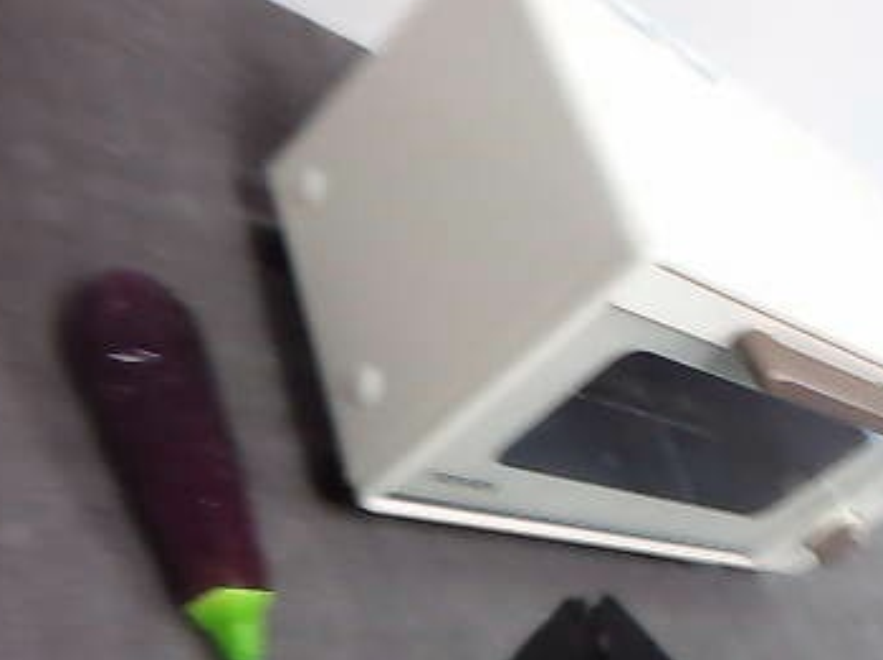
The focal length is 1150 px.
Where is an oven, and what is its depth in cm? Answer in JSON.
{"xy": [519, 223], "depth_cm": 44.5}
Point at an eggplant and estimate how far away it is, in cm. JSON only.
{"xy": [168, 441], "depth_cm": 42.2}
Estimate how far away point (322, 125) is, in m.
0.549
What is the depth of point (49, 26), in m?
0.565
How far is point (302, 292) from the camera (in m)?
0.531
